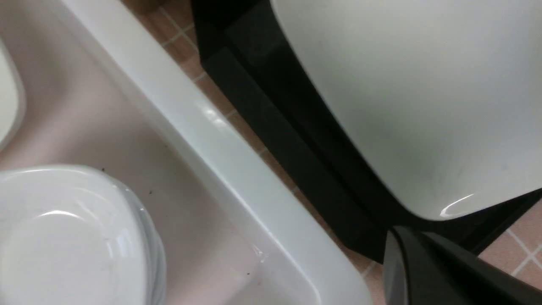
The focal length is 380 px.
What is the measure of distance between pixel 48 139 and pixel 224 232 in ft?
0.498

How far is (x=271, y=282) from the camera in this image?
28.6 centimetres

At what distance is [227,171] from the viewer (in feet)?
0.517

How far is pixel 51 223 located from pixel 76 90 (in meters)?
0.109

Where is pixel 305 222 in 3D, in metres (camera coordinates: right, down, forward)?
(0.014, 0.027, 0.157)

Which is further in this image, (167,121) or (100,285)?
(100,285)

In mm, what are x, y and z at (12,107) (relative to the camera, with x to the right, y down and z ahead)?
(-178, -34, 262)

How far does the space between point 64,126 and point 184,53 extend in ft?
0.353

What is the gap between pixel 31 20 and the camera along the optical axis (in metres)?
0.305

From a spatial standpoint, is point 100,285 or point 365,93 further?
point 365,93

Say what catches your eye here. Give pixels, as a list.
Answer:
- plate (402, 85)

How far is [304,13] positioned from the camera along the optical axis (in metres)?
0.312

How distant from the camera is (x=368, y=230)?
0.887ft

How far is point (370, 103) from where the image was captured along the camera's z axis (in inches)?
12.09

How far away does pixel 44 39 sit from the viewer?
30.4 cm

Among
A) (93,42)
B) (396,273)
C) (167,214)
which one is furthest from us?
(167,214)

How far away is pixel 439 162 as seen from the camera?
0.991ft

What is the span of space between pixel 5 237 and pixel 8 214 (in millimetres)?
18
